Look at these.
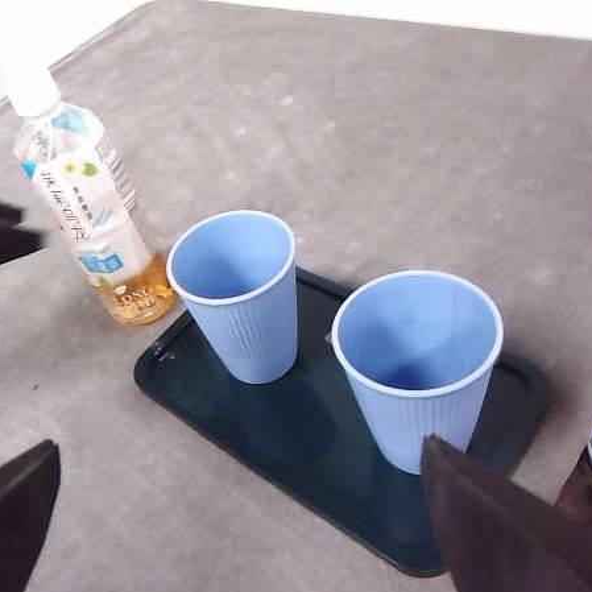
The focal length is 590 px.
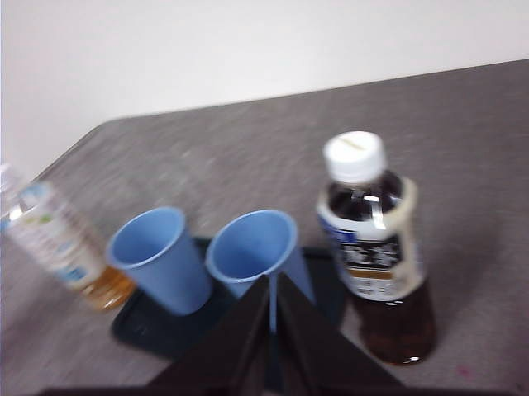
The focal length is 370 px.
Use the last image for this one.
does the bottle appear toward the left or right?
Right

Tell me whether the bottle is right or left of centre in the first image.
Left

